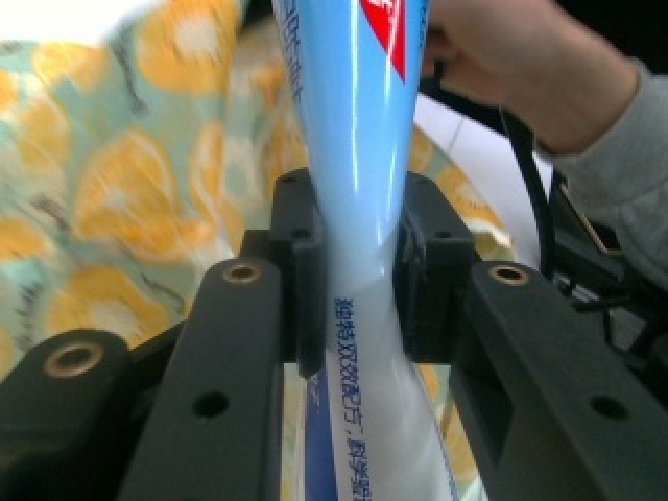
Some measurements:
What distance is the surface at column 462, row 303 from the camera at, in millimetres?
It's 84 millimetres away.
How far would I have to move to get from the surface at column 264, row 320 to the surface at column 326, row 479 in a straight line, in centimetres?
Around 4.2 centimetres, point to point.
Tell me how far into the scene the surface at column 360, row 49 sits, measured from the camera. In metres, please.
Looks like 0.093 metres.
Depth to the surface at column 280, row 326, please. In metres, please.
I'd estimate 0.073 metres.
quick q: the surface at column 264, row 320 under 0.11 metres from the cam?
yes
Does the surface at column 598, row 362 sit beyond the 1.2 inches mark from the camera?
yes
